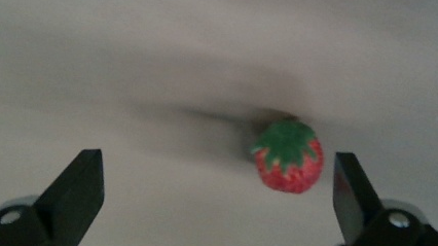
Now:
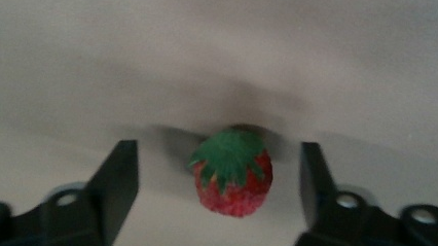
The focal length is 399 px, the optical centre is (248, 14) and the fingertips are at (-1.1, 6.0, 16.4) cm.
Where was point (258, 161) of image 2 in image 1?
[312, 146]
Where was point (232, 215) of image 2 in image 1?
[293, 192]
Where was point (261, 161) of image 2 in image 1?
[314, 146]
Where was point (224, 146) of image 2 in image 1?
[283, 135]
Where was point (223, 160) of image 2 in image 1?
[283, 147]
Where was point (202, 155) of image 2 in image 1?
[264, 144]
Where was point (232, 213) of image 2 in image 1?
[293, 190]
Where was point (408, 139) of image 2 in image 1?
[436, 121]
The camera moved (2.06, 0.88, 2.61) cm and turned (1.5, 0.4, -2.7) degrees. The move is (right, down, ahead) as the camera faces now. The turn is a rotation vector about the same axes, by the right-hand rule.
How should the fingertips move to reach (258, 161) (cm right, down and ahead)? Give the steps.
Same point in image 1: (312, 146)
Lens distortion: small
Without the rotation = (312, 146) rotated by (-1.5, -0.4, 2.7) degrees = (303, 160)
Disparity in x = 303 − 258 = 45 px
Pixels from centre = 303 − 248 = 55 px
Depth = (focal length × move right − pixels from centre × move ahead) / disparity = (399 × 2.06 − 55 × 2.61) / 45 = (821.94 − 143.55) / 45 = 678.39 / 45 = 15.1 cm
Right of the camera = (x − centre x) × depth / focal length = (258 − 248) × 15.1 / 399 = 0.4 cm
Down from the camera = (y − centre y) × depth / focal length = (161 − 14) × 15.1 / 399 = 5.6 cm
From the fingertips = (right, down, depth) − fingertips = (0.4, 5.6, 15.1) − (-1.1, 6.0, 16.4) = (1.5, -0.4, -1.3) cm
Is that point where the fingertips would close? yes
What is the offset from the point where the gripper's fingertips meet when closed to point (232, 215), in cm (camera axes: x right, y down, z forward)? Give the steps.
Same point in image 1: (293, 192)
Lens distortion: small
Without the rotation = (293, 192) rotated by (-1.5, -0.4, 2.7) degrees = (282, 206)
Disparity in x = 282 − 232 = 50 px
Pixels from centre = 282 − 248 = 34 px
Depth = (focal length × move right − pixels from centre × move ahead) / disparity = (399 × 2.06 − 34 × 2.61) / 50 = (821.94 − 88.74) / 50 = 733.2 / 50 = 14.7 cm
Right of the camera = (x − centre x) × depth / focal length = (232 − 248) × 14.7 / 399 = -0.6 cm
Down from the camera = (y − centre y) × depth / focal length = (215 − 14) × 14.7 / 399 = 7.4 cm
From the fingertips = (right, down, depth) − fingertips = (-0.6, 7.4, 14.7) − (-1.1, 6.0, 16.4) = (0.5, 1.4, -1.7) cm
Is that point where the fingertips would close? maybe
